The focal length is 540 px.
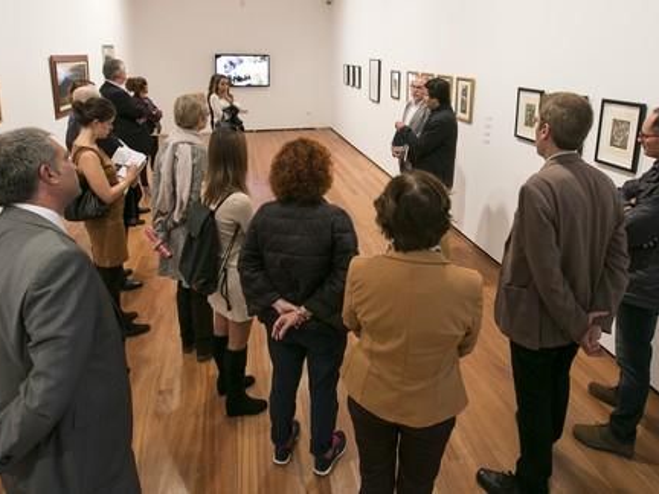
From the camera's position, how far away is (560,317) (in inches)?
76.5

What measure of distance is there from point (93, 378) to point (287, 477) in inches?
55.8

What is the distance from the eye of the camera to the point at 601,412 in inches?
118

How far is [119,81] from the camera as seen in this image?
5745mm

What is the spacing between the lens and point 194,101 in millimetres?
3022

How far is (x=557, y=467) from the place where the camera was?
258 centimetres

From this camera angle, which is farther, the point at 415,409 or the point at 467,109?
the point at 467,109

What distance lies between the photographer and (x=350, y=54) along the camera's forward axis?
11.6 m

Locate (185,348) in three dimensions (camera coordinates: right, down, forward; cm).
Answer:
(-96, 68, 363)

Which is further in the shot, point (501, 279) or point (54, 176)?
point (501, 279)

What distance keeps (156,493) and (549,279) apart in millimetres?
1940

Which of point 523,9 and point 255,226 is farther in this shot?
point 523,9

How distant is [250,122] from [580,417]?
1202cm

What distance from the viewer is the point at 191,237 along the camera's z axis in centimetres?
269

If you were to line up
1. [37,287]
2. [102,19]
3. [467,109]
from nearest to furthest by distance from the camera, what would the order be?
1. [37,287]
2. [467,109]
3. [102,19]

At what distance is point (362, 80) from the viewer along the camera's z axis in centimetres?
1062

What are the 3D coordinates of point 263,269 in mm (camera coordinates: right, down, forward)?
(-266, 89, 2183)

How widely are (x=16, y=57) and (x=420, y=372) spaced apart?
5440 mm

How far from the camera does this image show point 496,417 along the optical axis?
118 inches

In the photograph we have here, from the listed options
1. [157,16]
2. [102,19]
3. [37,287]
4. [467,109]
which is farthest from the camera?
[157,16]

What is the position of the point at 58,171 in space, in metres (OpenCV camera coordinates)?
(-0.68, -0.19, 1.38)

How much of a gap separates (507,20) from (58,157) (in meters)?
4.36

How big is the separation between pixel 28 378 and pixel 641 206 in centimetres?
243
